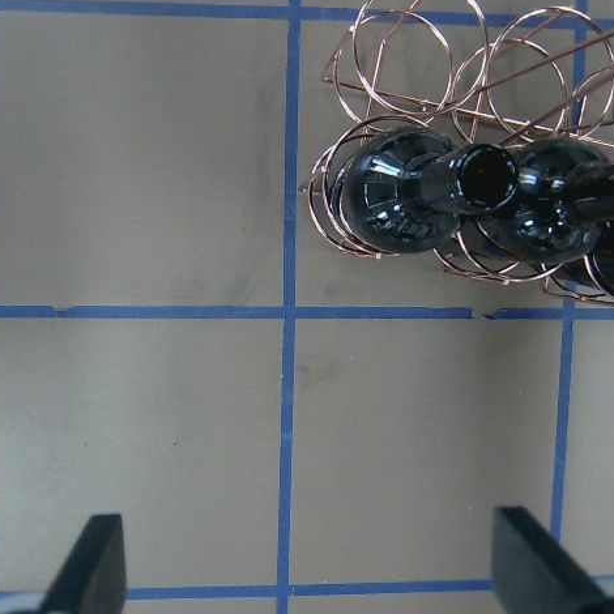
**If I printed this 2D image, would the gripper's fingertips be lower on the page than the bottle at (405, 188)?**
Yes.

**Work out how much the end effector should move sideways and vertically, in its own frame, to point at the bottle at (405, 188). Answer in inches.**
The gripper should go 2.5 inches to the right and 4.0 inches up.

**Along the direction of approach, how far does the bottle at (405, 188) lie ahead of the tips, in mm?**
Looks like 162 millimetres.

